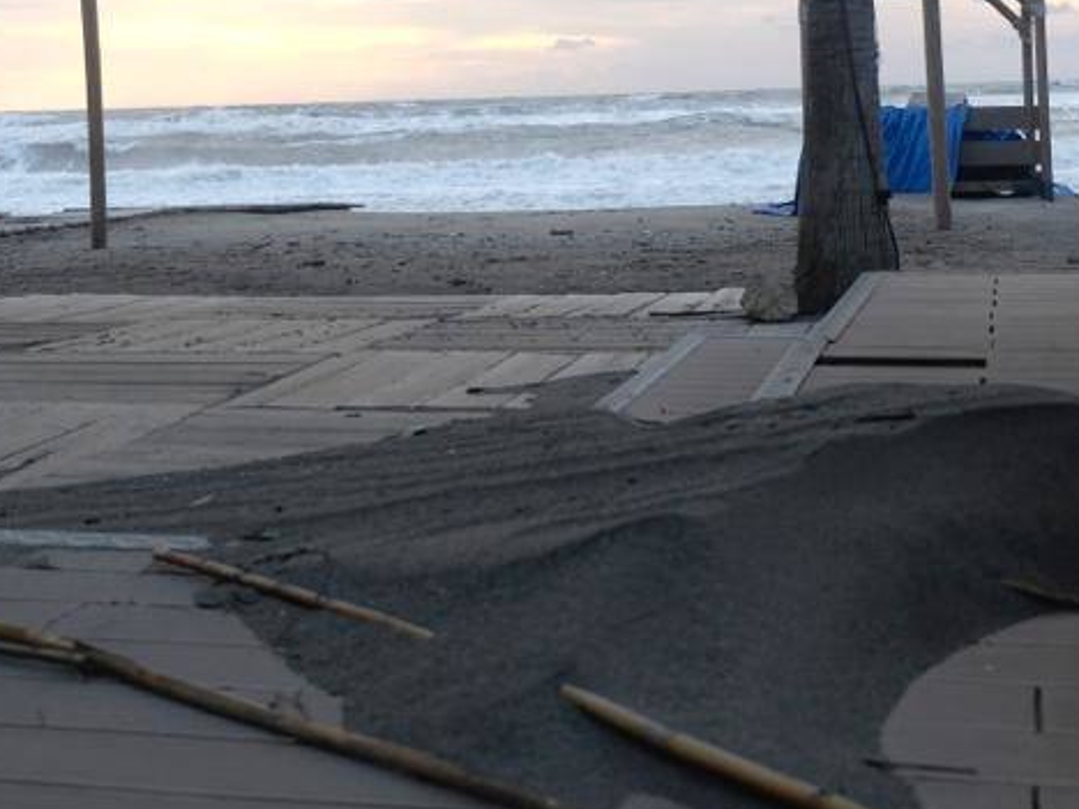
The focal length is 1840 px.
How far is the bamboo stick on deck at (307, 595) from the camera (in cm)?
243.8
